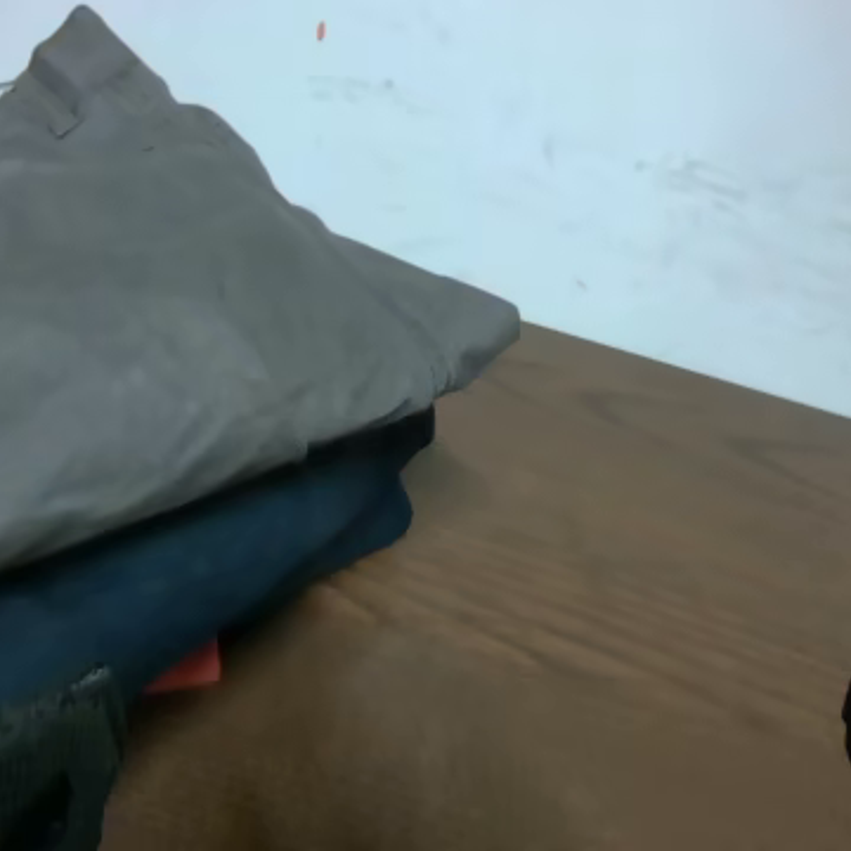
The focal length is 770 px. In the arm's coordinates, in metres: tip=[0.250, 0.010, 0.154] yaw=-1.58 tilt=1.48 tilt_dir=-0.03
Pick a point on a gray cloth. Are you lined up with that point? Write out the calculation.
Gray cloth: pixel (53, 329)
Spot straight below the gripper: below the image
Error right in the image: about -0.108 m
Error up in the image: about 0.120 m
Image right, in the arm's axes = (cos(yaw), sin(yaw)) = (cos(-1.58), sin(-1.58)) = (-0.009, -1.000)
Image up, in the arm's axes = (-sin(yaw), cos(yaw)) = (1.000, -0.009)
Move = error right * image right + error up * image up = -0.108 * (-0.009, -1.000) + 0.120 * (1.000, -0.009) = (0.121, 0.107) m
New position = tip + move = (0.250, 0.010) + (0.121, 0.107) = (0.371, 0.117) m
Length of the move = sqrt(0.121^2 + 0.107^2) = 0.162 m
Lined up (within 0.02 m)? 0.162 >= 0.02, so no
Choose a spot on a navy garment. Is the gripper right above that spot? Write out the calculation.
Navy garment: pixel (128, 599)
Spot straight below the gripper: below the image
Error right in the image: about -0.073 m
Error up in the image: about 0.084 m
Image right, in the arm's axes = (cos(yaw), sin(yaw)) = (cos(-1.58), sin(-1.58)) = (-0.009, -1.000)
Image up, in the arm's axes = (-sin(yaw), cos(yaw)) = (1.000, -0.009)
Move = error right * image right + error up * image up = -0.073 * (-0.009, -1.000) + 0.084 * (1.000, -0.009) = (0.085, 0.072) m
New position = tip + move = (0.250, 0.010) + (0.085, 0.072) = (0.335, 0.082) m
Length of the move = sqrt(0.085^2 + 0.072^2) = 0.111 m
Lined up (within 0.02 m)? 0.111 >= 0.02, so no
